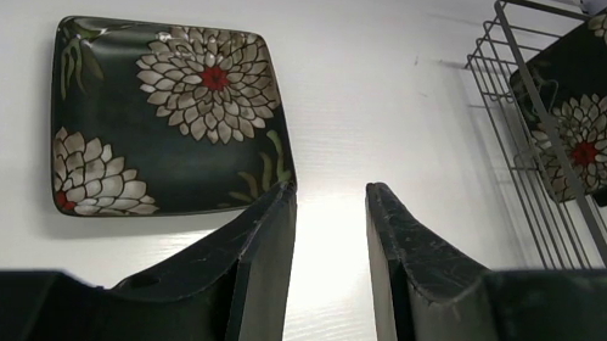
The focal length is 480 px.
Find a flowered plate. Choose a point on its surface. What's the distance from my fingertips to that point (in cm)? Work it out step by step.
Where the fingertips would meet: at (328, 190), depth ~ 14.9 cm
Flowered plate: at (169, 126), depth ~ 40.7 cm
Ahead = object depth - fingertip depth = 40.7 - 14.9 = 25.8 cm
Right of the fingertips ~ -14.7 cm
Down from the fingertips ~ -2.7 cm
Distance = sqrt(ahead**2 + right**2 + down**2) = sqrt(25.8**2 + (-14.7)**2 + (-2.7)**2) = 29.8 cm
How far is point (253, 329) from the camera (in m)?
0.08
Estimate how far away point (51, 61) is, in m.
0.40
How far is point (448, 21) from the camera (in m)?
0.70
